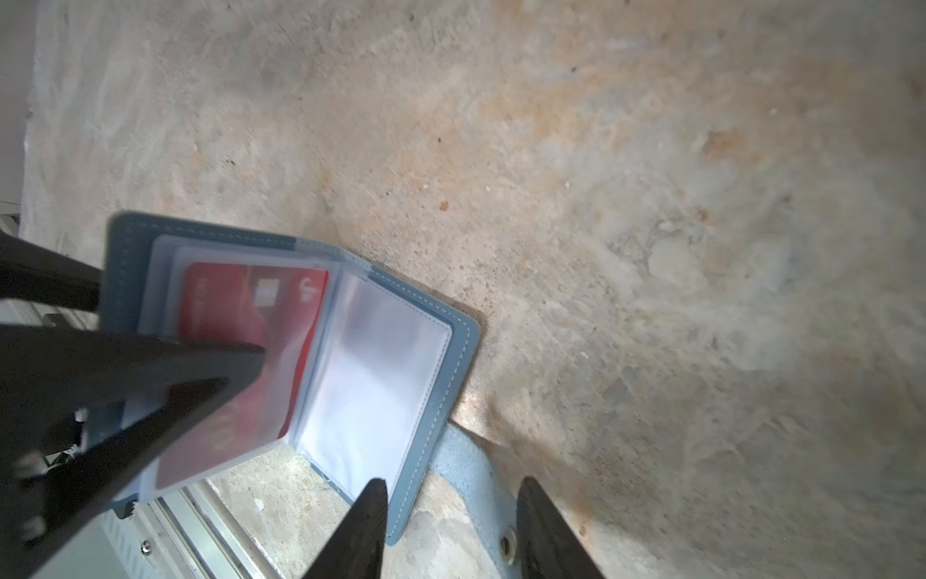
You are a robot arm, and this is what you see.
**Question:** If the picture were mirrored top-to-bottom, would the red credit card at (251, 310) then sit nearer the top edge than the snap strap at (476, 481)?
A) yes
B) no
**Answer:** B) no

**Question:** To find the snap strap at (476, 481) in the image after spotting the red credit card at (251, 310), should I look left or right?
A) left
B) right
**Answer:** B) right

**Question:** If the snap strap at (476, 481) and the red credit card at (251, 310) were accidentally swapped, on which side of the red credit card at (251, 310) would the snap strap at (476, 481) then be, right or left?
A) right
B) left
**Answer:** B) left

